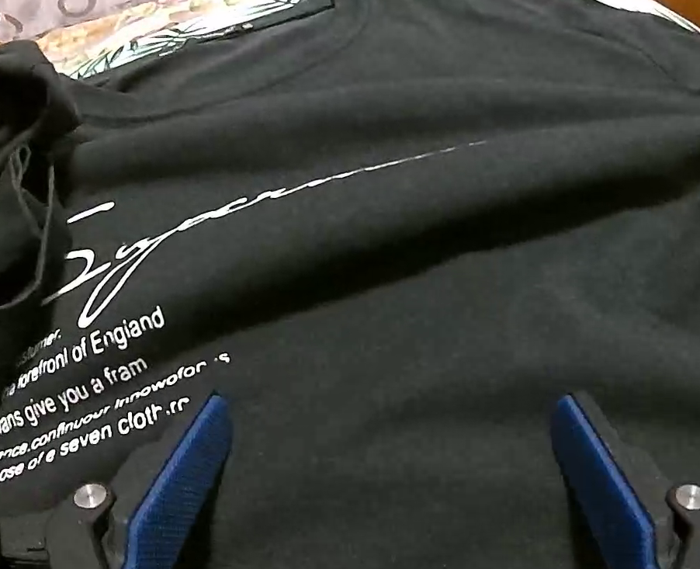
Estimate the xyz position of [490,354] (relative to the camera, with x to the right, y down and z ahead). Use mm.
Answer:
(37, 19, 122)

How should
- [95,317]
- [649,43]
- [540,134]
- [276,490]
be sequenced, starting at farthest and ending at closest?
[649,43] → [540,134] → [95,317] → [276,490]

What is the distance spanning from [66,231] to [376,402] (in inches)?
5.05

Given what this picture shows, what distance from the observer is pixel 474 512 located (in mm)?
98

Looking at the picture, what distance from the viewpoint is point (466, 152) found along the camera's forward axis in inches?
5.85

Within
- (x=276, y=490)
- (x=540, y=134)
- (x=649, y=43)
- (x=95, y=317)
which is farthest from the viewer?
(x=649, y=43)

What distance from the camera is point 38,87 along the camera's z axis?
0.150 m

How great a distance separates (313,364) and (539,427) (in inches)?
2.36

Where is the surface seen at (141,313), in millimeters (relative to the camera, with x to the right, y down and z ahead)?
(-58, 8, 126)

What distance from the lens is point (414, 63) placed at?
0.209 m

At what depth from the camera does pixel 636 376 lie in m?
0.111

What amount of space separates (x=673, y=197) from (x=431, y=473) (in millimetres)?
138

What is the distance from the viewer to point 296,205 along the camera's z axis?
140 millimetres

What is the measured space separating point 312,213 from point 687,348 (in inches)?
4.66

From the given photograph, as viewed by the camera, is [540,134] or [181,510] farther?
[540,134]

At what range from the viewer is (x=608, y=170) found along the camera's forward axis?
0.146m

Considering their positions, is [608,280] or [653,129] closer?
[608,280]

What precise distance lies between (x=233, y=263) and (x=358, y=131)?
7.2 cm

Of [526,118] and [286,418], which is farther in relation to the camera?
[526,118]

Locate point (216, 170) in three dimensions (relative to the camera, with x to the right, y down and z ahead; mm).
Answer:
(-50, -42, 170)

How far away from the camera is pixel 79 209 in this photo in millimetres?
168

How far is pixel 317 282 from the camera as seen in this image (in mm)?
135

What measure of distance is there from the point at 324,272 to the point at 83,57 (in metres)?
1.088
